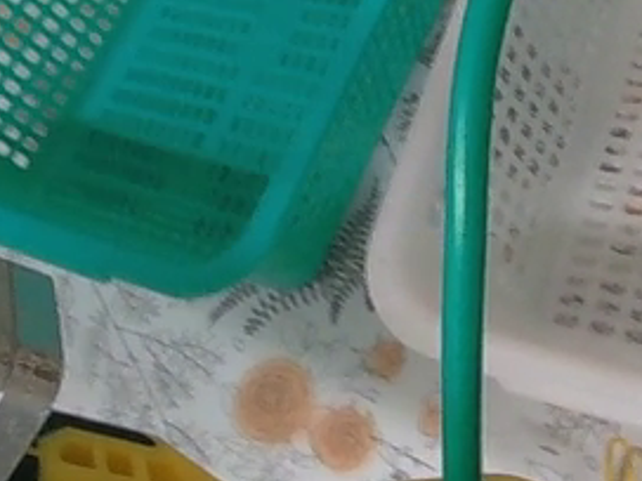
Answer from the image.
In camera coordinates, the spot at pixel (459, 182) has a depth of 74 millimeters.
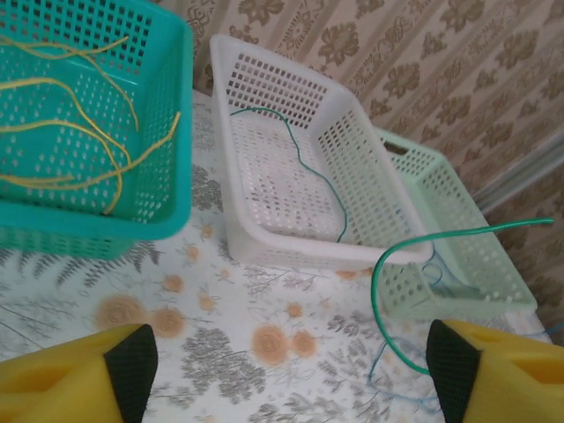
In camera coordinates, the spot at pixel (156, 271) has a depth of 336 millimeters.
